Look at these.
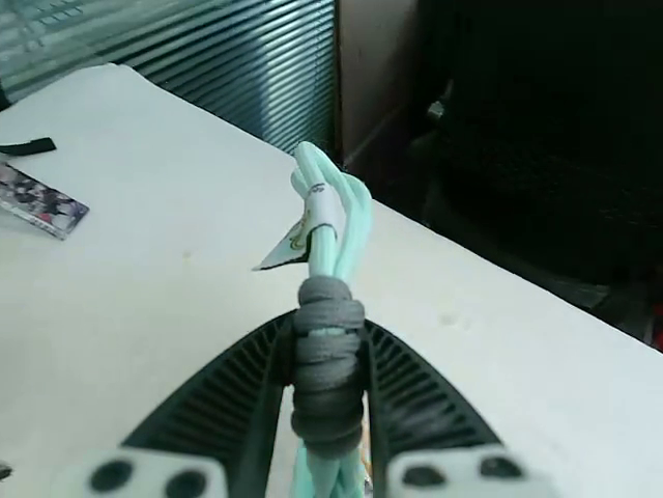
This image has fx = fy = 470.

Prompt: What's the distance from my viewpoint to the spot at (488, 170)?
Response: Roughly 83.3 centimetres.

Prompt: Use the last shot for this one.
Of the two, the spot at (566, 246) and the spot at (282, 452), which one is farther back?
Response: The spot at (566, 246).

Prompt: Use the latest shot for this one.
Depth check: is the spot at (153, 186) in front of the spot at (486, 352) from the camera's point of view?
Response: No.

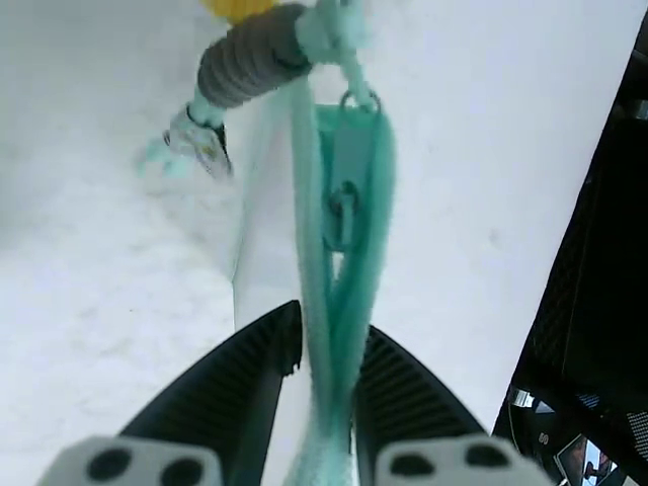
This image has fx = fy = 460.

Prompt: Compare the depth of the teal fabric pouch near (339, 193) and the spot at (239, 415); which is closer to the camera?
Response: The spot at (239, 415).

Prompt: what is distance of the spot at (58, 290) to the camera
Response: Roughly 26.7 centimetres.

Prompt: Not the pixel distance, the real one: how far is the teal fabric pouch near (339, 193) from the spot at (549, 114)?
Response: Roughly 41.1 centimetres.

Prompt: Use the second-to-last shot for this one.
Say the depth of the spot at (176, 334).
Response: Roughly 44.0 centimetres.

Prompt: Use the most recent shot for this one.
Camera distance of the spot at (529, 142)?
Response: Roughly 44.8 centimetres.

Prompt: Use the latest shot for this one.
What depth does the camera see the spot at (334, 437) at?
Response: Roughly 11.5 centimetres.

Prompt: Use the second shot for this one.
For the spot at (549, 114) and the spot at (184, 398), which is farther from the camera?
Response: The spot at (549, 114).

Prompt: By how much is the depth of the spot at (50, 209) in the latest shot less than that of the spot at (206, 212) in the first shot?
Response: 28.9 centimetres.

